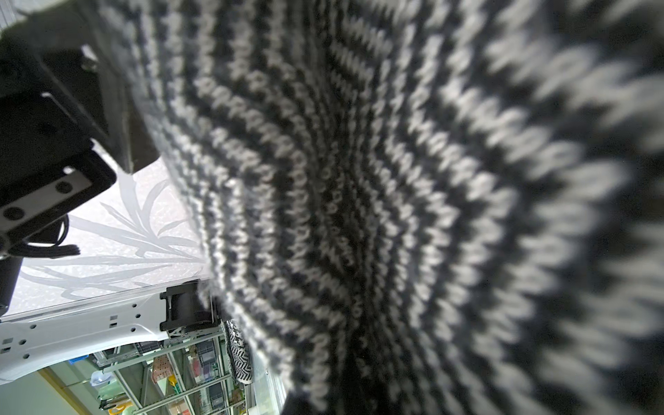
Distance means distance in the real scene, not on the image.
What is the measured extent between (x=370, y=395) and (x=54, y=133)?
18.6cm

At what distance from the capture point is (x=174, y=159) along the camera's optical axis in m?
0.064

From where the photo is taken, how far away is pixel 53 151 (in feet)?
0.391

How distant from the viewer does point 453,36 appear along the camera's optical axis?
4.5cm

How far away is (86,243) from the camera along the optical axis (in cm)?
60.3

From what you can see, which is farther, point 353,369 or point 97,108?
point 97,108

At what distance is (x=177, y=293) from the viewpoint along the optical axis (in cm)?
41.0

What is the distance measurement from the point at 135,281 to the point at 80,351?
44.8 cm

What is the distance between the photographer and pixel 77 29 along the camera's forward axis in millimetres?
75

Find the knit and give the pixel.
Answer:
(395,179)

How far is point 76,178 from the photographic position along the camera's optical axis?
0.125 m

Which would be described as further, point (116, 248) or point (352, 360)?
point (116, 248)

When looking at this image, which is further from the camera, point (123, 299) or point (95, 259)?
point (95, 259)

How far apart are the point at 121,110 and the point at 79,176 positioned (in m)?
0.065

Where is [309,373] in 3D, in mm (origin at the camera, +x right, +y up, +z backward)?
(-4, -40, -61)

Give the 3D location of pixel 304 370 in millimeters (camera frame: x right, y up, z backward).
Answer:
(-5, -40, -61)

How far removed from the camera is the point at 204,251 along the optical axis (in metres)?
0.070
